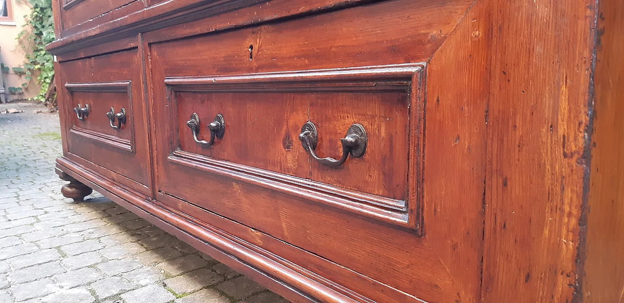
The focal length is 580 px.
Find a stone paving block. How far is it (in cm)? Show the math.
Location: (193, 281)
Edges: (165, 284), (222, 276)
Apparent size = sqrt((222 - 165)**2 + (284 - 276)**2) = 58 px
Real size ~ 13.7 cm
Distance from the camera = focal length * real size / apparent size = 580 * 13.7 / 58 = 137.0 cm
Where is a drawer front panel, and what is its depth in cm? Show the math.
Location: (281, 130)
Edges: (166, 118), (417, 147)
Apparent size = sqrt((417 - 166)**2 + (147 - 118)**2) = 253 px
Real size ~ 40.5 cm
Distance from the camera = focal length * real size / apparent size = 580 * 40.5 / 253 = 92.8 cm
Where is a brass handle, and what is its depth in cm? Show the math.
Location: (347, 144)
Edges: (301, 142), (365, 145)
Apparent size = sqrt((365 - 301)**2 + (145 - 142)**2) = 64 px
Real size ~ 9.6 cm
Distance from the camera = focal length * real size / apparent size = 580 * 9.6 / 64 = 87.0 cm
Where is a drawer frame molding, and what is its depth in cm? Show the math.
Location: (309, 187)
Edges: (170, 106), (421, 157)
Apparent size = sqrt((421 - 170)**2 + (157 - 106)**2) = 256 px
Real size ~ 38.4 cm
Distance from the camera = focal length * real size / apparent size = 580 * 38.4 / 256 = 87.0 cm
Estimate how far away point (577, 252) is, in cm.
65.3
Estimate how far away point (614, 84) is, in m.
0.66
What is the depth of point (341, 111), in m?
0.88
